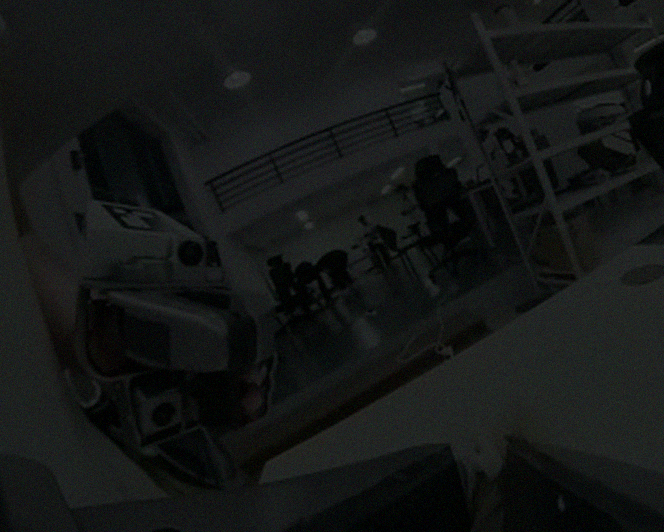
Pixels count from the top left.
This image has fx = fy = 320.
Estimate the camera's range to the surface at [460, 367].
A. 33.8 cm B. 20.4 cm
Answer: A
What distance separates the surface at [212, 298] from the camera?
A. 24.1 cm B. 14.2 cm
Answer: A
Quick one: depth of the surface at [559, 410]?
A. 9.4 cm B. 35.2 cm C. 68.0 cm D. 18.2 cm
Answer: D
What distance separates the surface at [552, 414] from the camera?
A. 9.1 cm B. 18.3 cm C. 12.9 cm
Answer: B
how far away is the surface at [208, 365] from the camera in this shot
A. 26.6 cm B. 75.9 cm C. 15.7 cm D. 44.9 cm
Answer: C
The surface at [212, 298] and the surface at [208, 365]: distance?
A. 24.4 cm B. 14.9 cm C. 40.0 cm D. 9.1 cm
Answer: D
